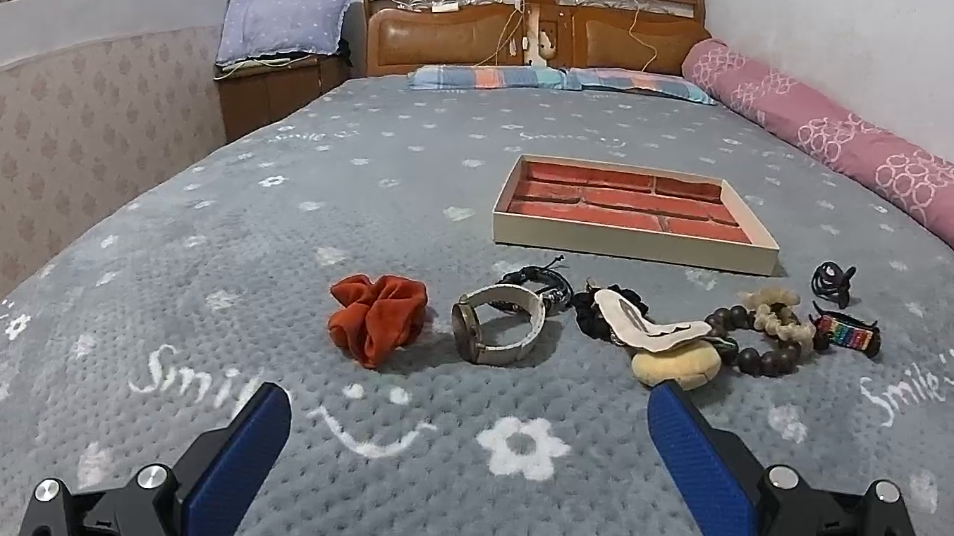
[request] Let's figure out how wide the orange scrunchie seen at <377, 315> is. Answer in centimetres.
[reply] 7.0 centimetres
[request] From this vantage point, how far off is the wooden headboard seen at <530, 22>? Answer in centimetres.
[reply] 186.1 centimetres
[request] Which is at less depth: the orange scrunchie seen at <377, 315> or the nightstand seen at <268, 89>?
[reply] The orange scrunchie
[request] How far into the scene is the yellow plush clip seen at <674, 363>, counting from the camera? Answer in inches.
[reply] 9.8 inches
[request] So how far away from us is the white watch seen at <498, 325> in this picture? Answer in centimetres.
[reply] 34.9 centimetres
